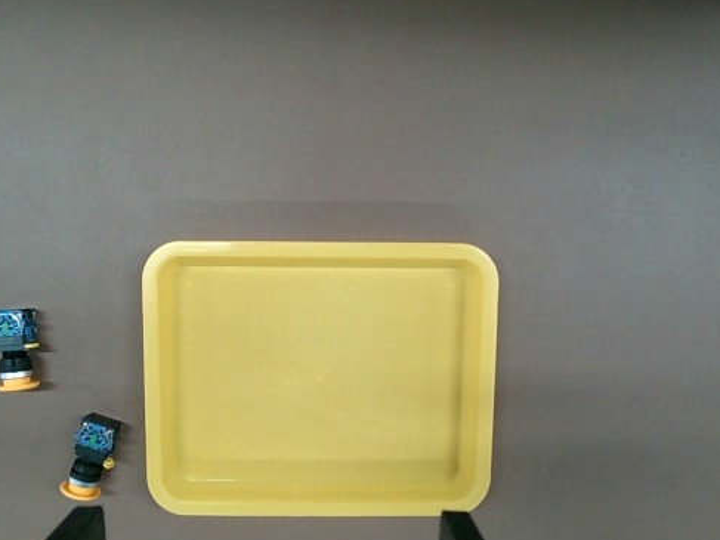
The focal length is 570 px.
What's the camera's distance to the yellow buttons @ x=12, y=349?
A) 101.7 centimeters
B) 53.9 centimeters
B
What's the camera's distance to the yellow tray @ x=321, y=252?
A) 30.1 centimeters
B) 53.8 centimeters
B
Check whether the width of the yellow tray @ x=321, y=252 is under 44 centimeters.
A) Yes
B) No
A
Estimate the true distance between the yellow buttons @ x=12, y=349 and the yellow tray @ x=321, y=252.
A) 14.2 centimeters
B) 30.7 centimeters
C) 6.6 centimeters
B
